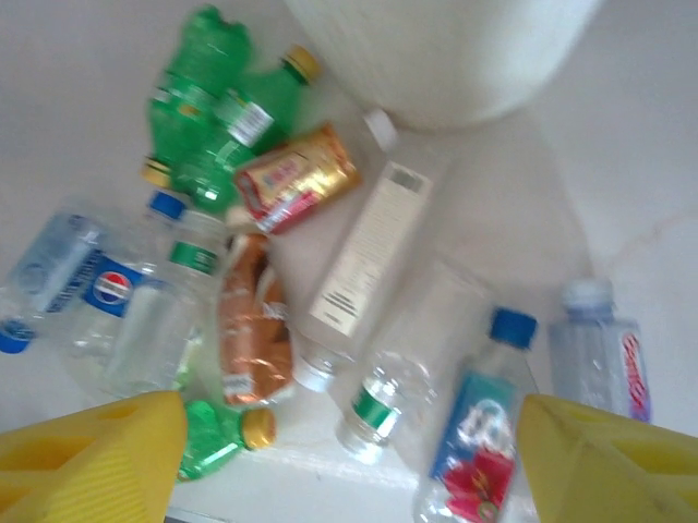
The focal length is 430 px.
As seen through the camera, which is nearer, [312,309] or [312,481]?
[312,309]

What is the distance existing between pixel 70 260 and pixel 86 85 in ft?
0.696

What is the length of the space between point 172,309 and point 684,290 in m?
0.387

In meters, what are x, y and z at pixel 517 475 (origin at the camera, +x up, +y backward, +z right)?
(-0.161, -0.319, 0.128)

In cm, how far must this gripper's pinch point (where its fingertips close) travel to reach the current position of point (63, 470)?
5.3

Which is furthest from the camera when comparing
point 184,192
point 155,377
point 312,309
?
point 184,192

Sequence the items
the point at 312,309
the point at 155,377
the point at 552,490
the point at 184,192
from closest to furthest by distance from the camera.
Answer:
the point at 552,490 → the point at 312,309 → the point at 155,377 → the point at 184,192

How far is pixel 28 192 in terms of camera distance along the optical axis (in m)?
0.462

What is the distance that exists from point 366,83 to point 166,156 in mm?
191

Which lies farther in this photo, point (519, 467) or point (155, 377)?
point (155, 377)

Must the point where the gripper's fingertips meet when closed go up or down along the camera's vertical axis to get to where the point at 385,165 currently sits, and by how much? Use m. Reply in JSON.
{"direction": "up", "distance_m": 0.105}

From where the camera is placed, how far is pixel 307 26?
0.287 meters

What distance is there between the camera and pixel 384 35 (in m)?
0.232

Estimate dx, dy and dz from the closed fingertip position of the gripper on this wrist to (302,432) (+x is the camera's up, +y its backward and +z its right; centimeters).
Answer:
(-11.1, -26.7, -3.9)

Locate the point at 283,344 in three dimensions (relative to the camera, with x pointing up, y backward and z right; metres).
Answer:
(-0.064, -0.331, -0.049)

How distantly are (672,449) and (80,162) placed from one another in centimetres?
52.5

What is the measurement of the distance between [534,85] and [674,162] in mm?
119

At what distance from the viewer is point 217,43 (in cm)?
36.4

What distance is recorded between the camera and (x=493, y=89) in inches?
11.69

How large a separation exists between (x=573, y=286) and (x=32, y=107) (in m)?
0.572

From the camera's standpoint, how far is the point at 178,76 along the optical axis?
0.361 meters

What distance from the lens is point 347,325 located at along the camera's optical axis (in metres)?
0.304

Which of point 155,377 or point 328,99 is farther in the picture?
point 328,99

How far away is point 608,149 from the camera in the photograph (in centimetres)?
32.9

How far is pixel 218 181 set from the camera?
1.174ft

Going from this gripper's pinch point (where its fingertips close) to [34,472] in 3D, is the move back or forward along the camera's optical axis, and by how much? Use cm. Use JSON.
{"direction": "back", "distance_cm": 3.3}

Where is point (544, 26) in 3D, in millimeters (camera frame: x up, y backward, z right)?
(128, -230, 107)
